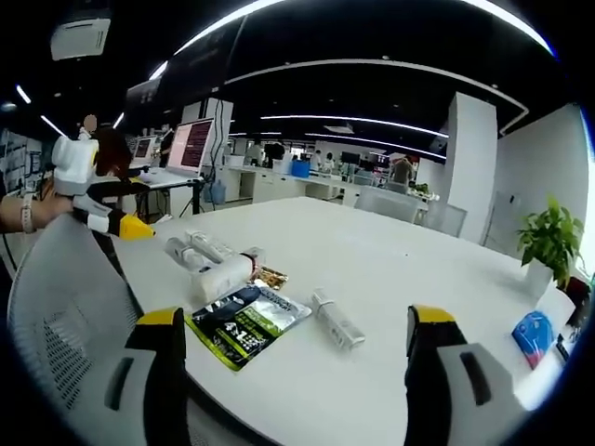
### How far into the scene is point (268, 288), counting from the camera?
Approx. 33.1 centimeters.

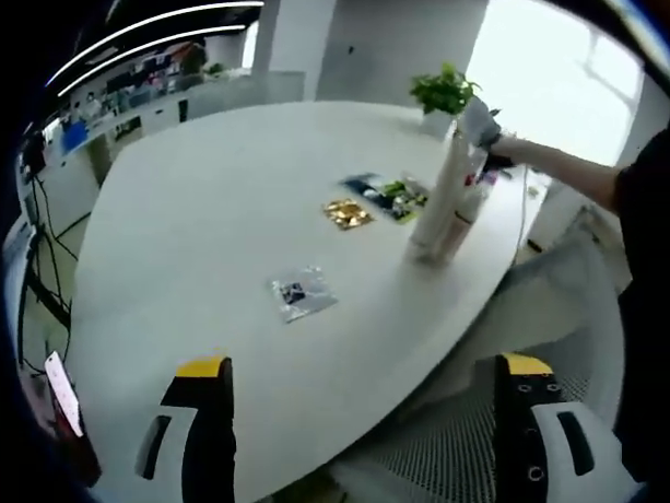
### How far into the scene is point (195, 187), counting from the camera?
Approx. 38.3 centimeters.

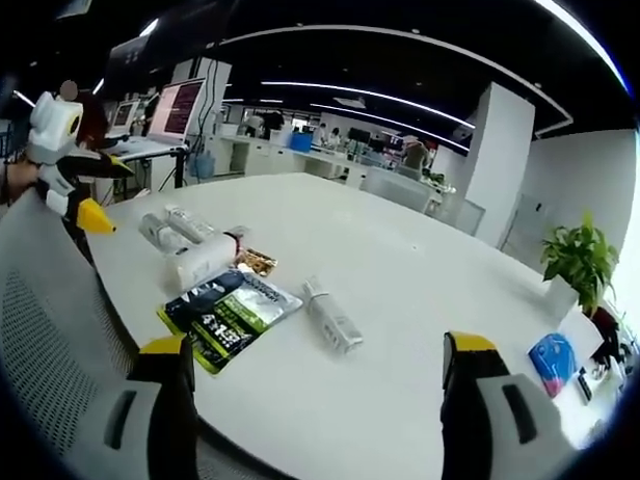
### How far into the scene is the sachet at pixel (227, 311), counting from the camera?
Approx. 23.8 centimeters.

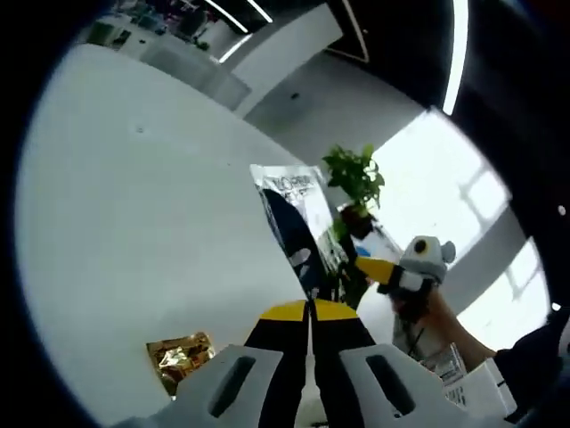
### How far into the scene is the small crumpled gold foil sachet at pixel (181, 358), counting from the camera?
Approx. 9.7 centimeters.

